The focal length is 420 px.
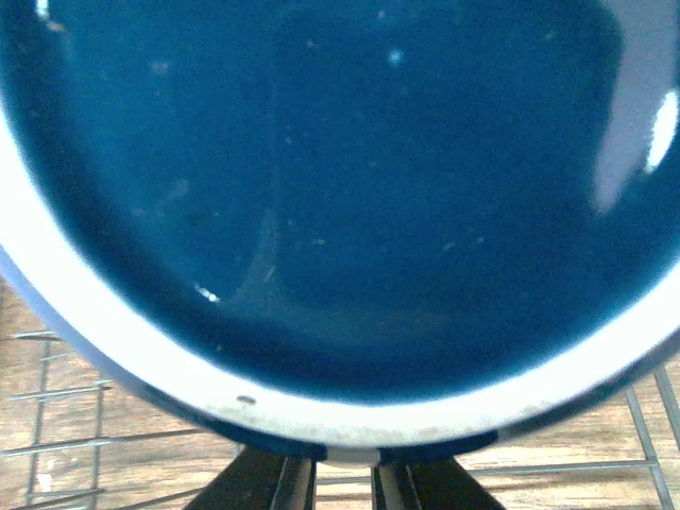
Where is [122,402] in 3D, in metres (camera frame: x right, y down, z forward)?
(-0.154, 0.105, 0.294)

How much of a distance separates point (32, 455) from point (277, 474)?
37.0 centimetres

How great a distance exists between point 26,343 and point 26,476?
10.4 centimetres

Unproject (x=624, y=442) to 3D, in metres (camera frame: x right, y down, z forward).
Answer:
(0.124, 0.081, 0.178)

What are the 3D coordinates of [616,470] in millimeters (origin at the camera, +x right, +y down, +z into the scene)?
(120, 93, 177)

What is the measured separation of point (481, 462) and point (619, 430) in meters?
0.062

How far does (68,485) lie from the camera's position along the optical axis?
0.972 feet

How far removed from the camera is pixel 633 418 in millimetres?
178

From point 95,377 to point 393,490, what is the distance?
0.326m

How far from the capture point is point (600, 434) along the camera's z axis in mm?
182

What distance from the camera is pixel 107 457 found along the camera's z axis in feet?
0.946

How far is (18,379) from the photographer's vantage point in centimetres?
34.4

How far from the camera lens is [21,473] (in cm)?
31.8

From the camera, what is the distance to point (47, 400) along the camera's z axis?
32.6 cm

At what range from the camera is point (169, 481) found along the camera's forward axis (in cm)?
26.4

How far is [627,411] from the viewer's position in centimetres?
18.0
